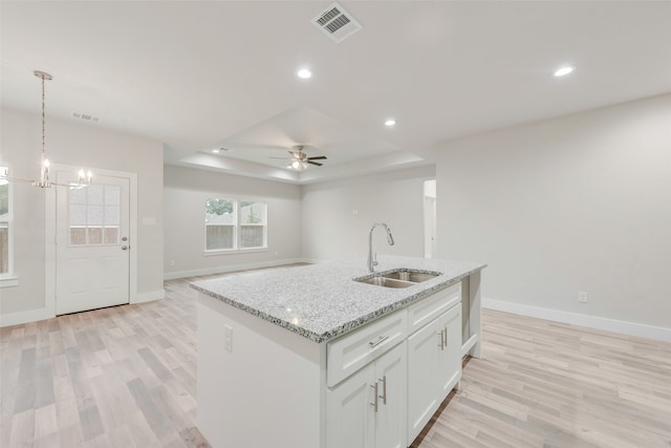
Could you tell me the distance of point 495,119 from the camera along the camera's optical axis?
3557 millimetres

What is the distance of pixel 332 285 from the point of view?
5.39 ft

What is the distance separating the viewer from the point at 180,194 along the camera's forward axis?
6.16 meters

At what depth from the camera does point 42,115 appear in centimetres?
341

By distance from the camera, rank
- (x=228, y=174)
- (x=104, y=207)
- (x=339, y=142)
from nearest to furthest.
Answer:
(x=104, y=207) < (x=339, y=142) < (x=228, y=174)

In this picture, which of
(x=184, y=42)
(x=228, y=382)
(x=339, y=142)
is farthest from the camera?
(x=339, y=142)

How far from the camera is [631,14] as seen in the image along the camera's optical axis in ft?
5.93

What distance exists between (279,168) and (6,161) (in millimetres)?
4857

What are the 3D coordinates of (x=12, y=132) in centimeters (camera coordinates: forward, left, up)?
(332, 400, 113)

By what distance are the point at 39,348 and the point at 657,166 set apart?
268 inches

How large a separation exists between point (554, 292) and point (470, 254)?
111 centimetres

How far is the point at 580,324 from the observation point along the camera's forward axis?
3346mm

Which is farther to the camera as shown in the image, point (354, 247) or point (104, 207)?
point (354, 247)

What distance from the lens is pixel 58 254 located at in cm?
359

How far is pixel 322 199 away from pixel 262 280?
6.48m

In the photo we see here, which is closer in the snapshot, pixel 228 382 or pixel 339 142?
pixel 228 382

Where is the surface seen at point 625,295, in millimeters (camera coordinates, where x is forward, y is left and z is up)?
(3111, -3364, -827)

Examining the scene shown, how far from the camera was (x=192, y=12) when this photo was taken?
1788 millimetres

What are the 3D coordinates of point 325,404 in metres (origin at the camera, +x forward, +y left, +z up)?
(0.96, 0.04, -0.65)

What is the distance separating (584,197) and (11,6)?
18.3ft

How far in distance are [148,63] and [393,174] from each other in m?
5.28

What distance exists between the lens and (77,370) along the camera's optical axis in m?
2.32
